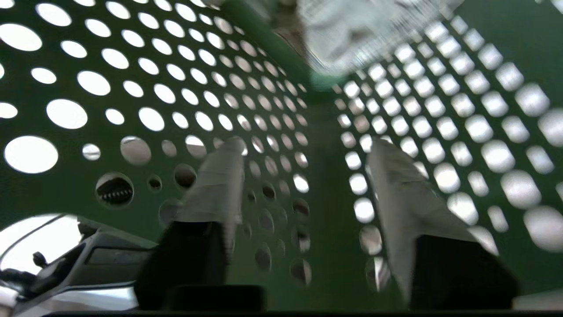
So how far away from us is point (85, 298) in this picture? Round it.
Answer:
37 centimetres.
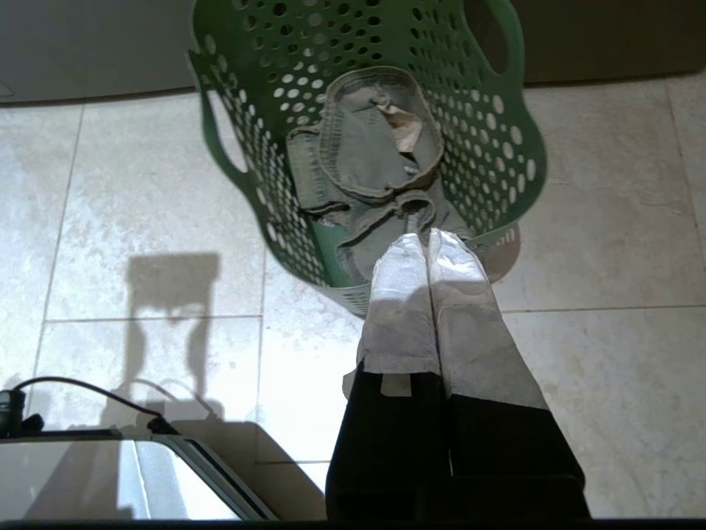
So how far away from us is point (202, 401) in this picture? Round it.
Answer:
69 centimetres.
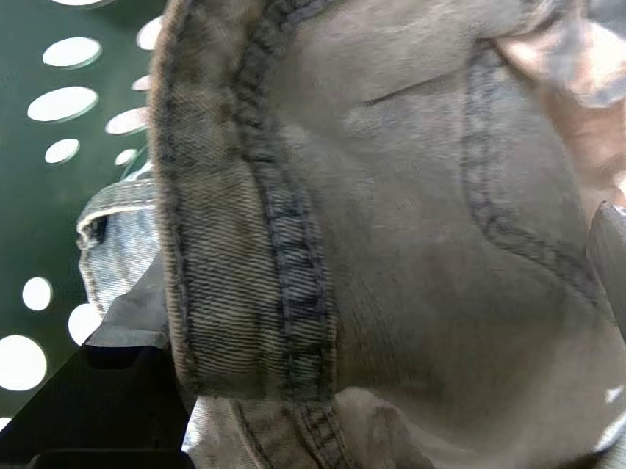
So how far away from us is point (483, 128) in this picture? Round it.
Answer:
13 centimetres.
